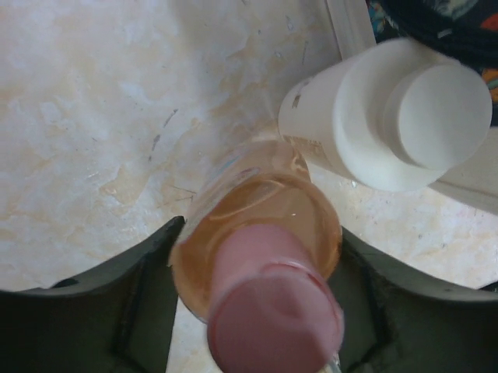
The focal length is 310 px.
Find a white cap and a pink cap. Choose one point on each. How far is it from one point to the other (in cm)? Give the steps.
White cap: at (434, 126), depth ~ 11.2 cm
Pink cap: at (275, 320), depth ~ 7.3 cm
Gap across the image ~ 8.3 cm
Depth gap = 11.2 - 7.3 = 3.9 cm
Distance = sqrt(gap across the image**2 + depth gap**2) = sqrt(8.3**2 + 3.9**2) = 9.2 cm
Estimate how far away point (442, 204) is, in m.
0.29
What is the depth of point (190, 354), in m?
0.29
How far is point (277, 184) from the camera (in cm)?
11.1
